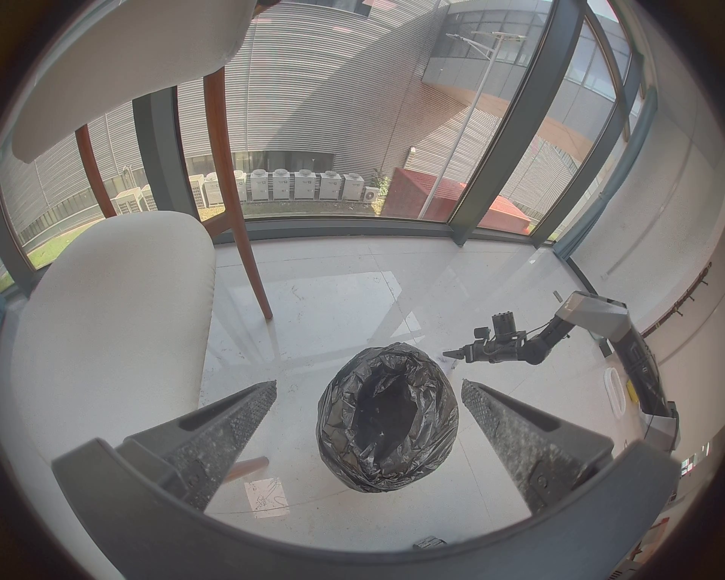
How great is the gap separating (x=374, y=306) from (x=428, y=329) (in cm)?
23.1

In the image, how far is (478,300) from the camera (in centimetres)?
92.1

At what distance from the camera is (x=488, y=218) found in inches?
52.59

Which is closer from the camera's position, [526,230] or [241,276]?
[241,276]

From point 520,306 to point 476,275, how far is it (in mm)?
357

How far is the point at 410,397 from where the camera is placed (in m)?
0.32

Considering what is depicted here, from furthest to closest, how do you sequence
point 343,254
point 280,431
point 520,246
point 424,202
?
point 520,246 → point 424,202 → point 343,254 → point 280,431

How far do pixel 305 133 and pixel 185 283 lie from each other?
0.72 m

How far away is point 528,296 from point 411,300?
99.1 centimetres

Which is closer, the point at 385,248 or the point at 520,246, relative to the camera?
the point at 385,248

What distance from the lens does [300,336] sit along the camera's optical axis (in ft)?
1.96

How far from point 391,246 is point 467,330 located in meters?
0.55

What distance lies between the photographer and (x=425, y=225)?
44.53 inches

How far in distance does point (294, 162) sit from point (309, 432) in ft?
3.02

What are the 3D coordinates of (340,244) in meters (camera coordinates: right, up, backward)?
(-0.100, 0.219, -0.907)

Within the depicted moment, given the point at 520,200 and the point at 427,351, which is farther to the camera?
the point at 520,200

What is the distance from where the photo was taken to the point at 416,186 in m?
0.94

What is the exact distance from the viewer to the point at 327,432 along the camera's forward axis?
26.0 cm

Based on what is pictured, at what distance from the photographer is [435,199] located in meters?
1.05

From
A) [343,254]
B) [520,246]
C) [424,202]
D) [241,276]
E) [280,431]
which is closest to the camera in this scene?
[280,431]

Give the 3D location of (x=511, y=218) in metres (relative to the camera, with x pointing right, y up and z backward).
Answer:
(1.343, 0.649, -1.441)

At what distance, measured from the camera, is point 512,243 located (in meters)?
1.58

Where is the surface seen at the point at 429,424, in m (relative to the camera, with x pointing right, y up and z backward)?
(0.116, -0.230, -0.286)
